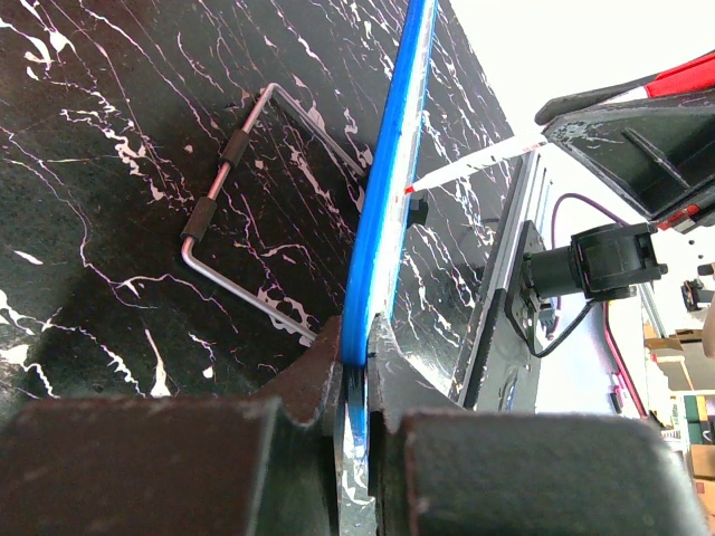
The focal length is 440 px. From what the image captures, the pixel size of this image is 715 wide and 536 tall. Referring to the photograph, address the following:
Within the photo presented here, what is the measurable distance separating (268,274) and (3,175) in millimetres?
136

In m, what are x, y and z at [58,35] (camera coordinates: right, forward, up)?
(-0.144, 0.207, 0.114)

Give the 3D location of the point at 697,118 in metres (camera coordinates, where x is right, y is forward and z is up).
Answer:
(0.163, 0.207, 0.074)

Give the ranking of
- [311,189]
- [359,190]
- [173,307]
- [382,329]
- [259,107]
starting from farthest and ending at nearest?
1. [359,190]
2. [311,189]
3. [259,107]
4. [173,307]
5. [382,329]

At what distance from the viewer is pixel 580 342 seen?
2.385 feet

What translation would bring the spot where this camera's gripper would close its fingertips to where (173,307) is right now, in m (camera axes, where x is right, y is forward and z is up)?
(-0.092, 0.071, 0.001)

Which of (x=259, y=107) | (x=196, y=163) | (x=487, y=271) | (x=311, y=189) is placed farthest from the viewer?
(x=487, y=271)

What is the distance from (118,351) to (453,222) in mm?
362

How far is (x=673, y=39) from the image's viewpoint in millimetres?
608

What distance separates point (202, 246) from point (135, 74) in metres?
0.10

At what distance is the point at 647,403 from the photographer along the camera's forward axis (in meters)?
0.97

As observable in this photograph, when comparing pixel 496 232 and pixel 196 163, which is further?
pixel 496 232

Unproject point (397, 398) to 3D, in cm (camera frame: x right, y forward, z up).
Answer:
(0.7, 8.5, -2.5)

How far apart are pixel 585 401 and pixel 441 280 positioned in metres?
0.43

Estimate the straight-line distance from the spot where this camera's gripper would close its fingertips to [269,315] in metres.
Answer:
0.13

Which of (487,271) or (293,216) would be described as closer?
(293,216)

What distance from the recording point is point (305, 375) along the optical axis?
9.6 centimetres

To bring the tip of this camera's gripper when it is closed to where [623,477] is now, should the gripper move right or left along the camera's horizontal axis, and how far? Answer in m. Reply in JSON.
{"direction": "right", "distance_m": 0.021}

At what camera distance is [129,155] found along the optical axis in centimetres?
22.0

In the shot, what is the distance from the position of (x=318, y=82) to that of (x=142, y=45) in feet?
0.47

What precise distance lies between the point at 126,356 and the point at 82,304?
3.0cm

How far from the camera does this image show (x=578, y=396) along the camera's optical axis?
26.03 inches

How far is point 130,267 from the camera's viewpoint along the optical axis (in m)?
0.21

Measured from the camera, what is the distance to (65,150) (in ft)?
0.65

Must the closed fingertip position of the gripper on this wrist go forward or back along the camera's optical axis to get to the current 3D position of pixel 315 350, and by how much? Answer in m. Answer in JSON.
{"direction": "back", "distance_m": 0.035}

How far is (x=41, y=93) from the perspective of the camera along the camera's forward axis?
7.71 inches
